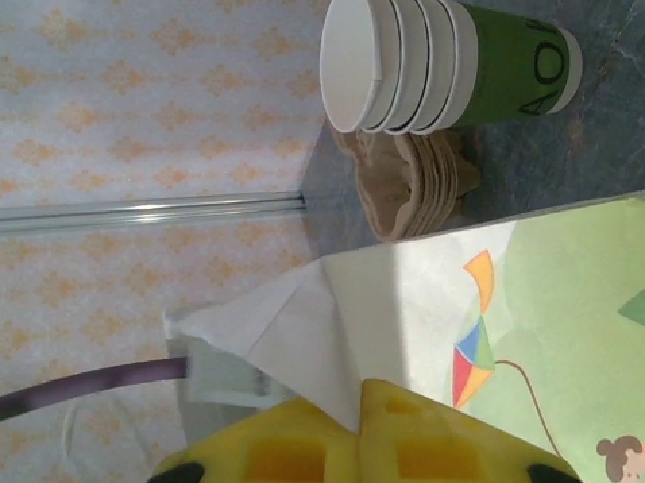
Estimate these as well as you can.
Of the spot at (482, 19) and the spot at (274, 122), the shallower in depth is the spot at (482, 19).
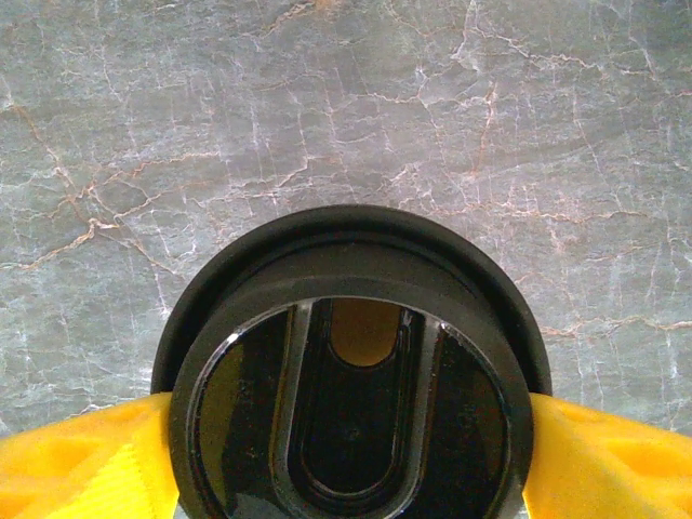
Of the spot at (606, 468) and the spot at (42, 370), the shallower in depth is the spot at (606, 468).
